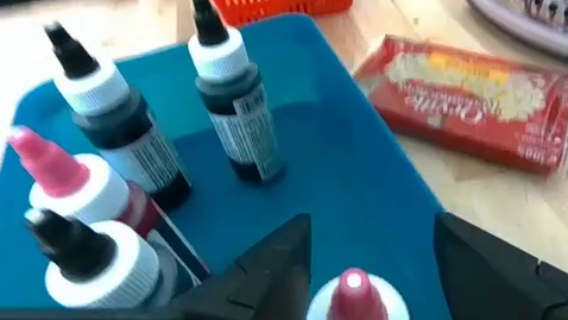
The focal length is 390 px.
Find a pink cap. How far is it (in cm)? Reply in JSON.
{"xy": [56, 169], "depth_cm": 12.3}
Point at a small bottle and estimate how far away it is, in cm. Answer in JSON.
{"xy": [114, 119], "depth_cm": 18.9}
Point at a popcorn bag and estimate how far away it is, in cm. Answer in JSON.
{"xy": [505, 110], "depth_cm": 26.0}
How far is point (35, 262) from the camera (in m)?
0.180
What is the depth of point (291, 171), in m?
0.259
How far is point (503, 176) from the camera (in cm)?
24.2
